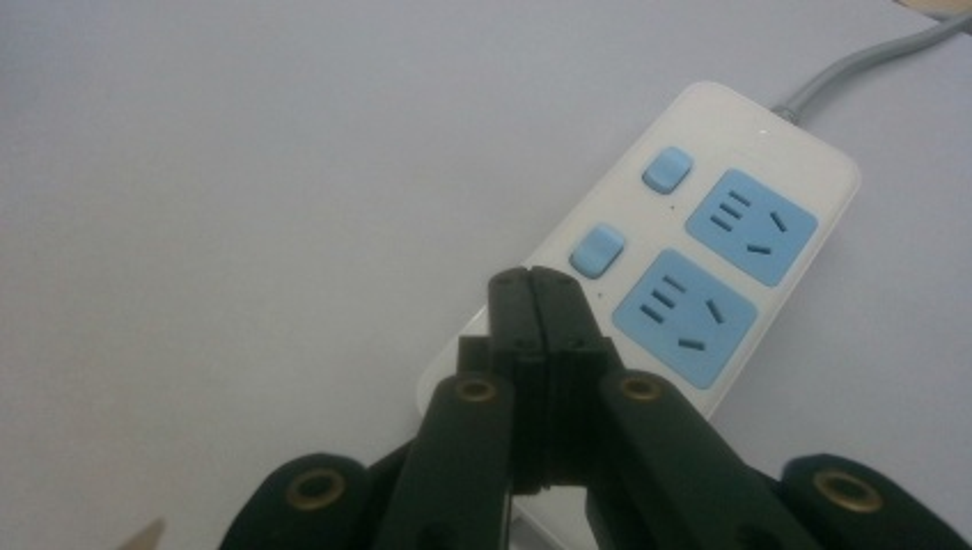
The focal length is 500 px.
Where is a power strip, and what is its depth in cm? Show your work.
Pixel: (643, 276)
Endpoints: (606, 175), (788, 294)
Apparent span = √((788 - 606)² + (294 - 175)²) = 217 px
Physical span ≈ 6.9 cm
Depth = focal length × physical span / apparent span = 500 × 6.9 / 217 = 15.9 cm
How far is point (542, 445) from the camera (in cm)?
8.1
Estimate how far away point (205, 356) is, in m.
0.17
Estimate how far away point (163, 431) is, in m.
0.16
